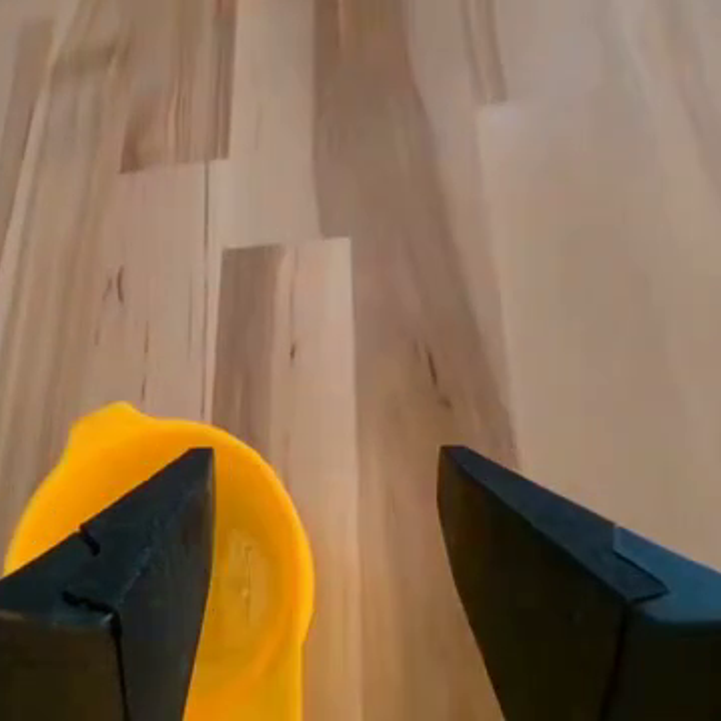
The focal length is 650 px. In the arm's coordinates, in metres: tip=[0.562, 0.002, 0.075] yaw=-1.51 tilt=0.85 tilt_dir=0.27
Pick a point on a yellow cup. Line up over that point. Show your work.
Yellow cup: at (267, 523)
Spot straight below the gripper: (377, 553)
Error right in the picture ≈ -0.024 m
Error up in the picture ≈ 0.002 m
Picture right, in the arm's axes = (cos(yaw), sin(yaw)) = (cos(-1.51), sin(-1.51)) = (0.061, -0.998)
Picture up, in the arm's axes = (-sin(yaw), cos(yaw)) = (0.998, 0.061)
Move = error right × picture right + error up × picture up = -0.024 × (0.061, -0.998) + 0.002 × (0.998, 0.061) = (0.001, 0.024) m
New position = tip + move = (0.562, 0.002) + (0.001, 0.024) = (0.563, 0.026) m
Length of the move = √(0.001² + 0.024²) = 0.024 m
Lined up already (within 0.02 m)? 0.024 ≥ 0.02, so no
